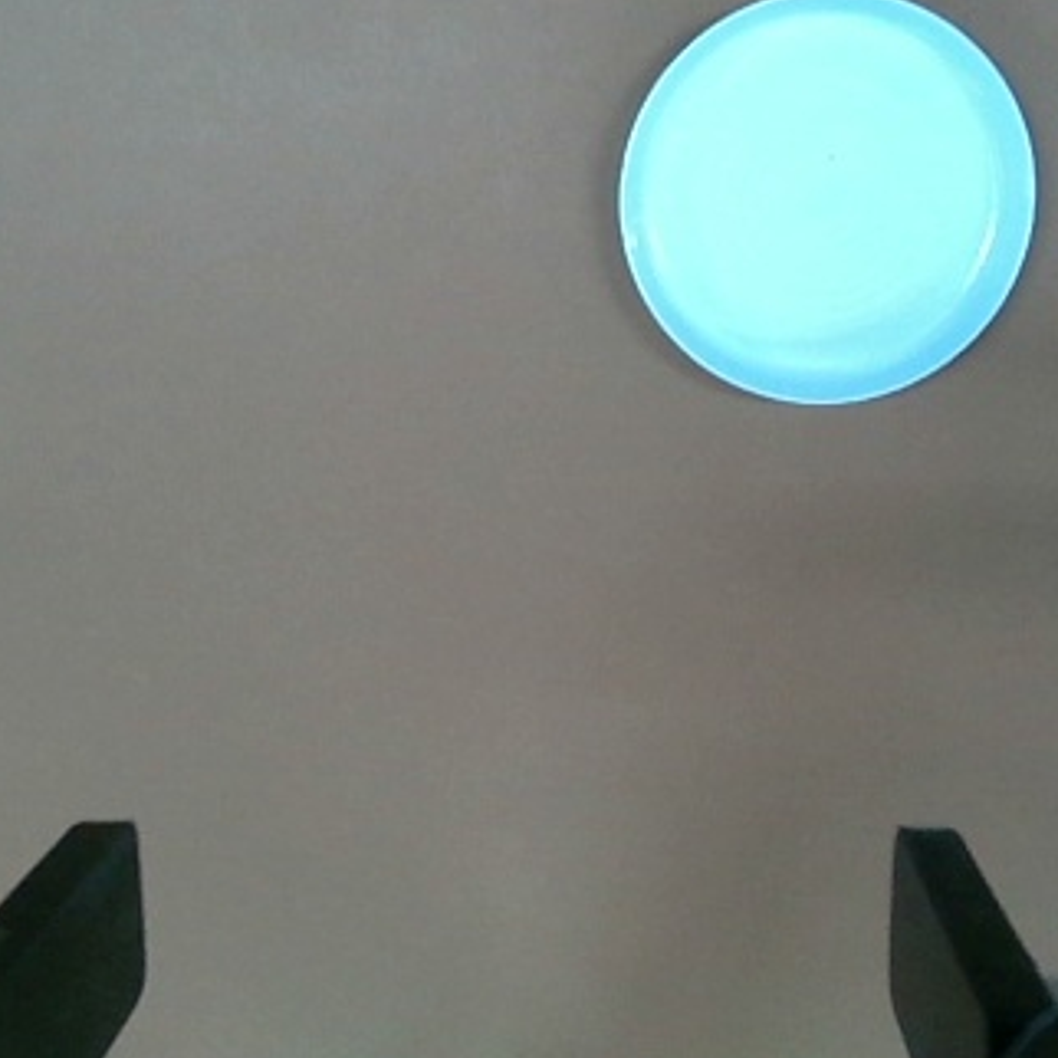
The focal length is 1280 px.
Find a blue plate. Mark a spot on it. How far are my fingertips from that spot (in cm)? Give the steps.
Where the fingertips would meet: pixel (515, 899), depth ~ 16.4 cm
Blue plate: pixel (829, 175), depth ~ 58.5 cm
Ahead = object depth - fingertip depth = 58.5 - 16.4 = 42.1 cm
Right of the fingertips ~ 11.8 cm
Down from the fingertips ~ -17.4 cm
Straight-line distance = sqrt(ahead**2 + right**2 + down**2) = sqrt(42.1**2 + 11.8**2 + (-17.4)**2) = 47.1 cm
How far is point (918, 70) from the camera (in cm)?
57.1
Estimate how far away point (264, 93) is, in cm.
59.9
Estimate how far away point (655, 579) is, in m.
0.633
